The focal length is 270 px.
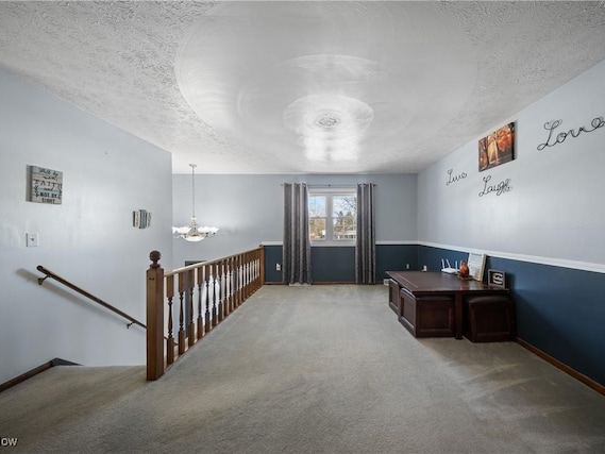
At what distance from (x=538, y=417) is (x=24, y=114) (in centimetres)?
450

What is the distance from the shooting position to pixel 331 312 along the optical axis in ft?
13.2

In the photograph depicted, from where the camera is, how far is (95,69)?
2.11 m

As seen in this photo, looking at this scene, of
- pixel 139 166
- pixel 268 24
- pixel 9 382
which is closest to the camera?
pixel 268 24

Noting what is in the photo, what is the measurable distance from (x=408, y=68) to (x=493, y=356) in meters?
2.70

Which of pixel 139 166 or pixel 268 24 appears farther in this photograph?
pixel 139 166

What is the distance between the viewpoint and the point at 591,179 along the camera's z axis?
85.0 inches

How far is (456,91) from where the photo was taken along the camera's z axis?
2.49m

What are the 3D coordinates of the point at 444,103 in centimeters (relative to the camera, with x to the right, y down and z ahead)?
(141, -122, 271)

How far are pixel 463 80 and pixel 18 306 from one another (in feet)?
13.5

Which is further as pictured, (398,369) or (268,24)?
(398,369)

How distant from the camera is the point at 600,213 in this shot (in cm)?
210

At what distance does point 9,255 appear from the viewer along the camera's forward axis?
2.15m

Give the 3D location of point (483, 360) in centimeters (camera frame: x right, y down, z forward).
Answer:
(166, 124, 253)

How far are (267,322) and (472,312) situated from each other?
240 cm

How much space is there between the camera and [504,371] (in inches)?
92.1

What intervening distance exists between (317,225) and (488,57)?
455 centimetres

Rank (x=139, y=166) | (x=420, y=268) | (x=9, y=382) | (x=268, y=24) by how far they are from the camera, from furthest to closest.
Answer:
(x=420, y=268) > (x=139, y=166) > (x=9, y=382) > (x=268, y=24)

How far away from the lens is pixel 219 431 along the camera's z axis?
163 cm

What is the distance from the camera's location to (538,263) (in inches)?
106

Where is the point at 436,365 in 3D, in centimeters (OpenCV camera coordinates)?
(120, 124, 245)

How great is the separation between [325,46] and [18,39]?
2018 millimetres

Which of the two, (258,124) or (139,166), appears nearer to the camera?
(258,124)
